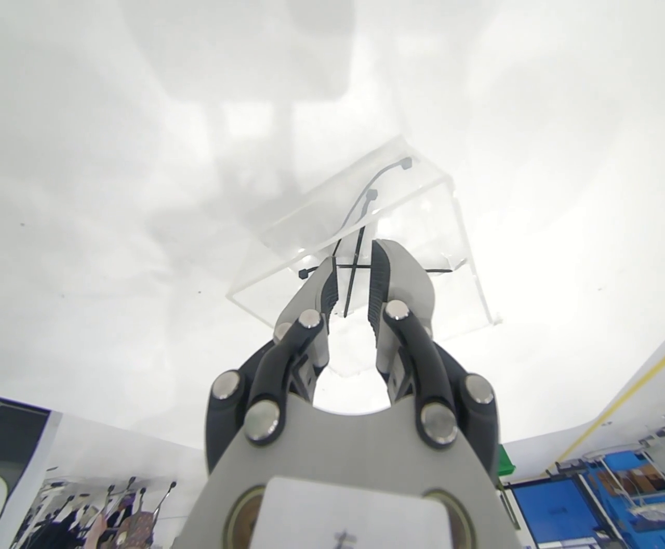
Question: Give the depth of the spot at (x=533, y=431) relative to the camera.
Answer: Depth: 424mm.

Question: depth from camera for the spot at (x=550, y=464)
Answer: Maybe 3735mm.

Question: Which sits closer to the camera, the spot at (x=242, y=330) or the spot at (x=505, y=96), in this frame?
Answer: That's the spot at (x=505, y=96).

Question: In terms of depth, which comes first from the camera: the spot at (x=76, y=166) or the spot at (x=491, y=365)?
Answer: That would be the spot at (x=76, y=166).

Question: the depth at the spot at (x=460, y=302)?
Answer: 178mm, roughly.

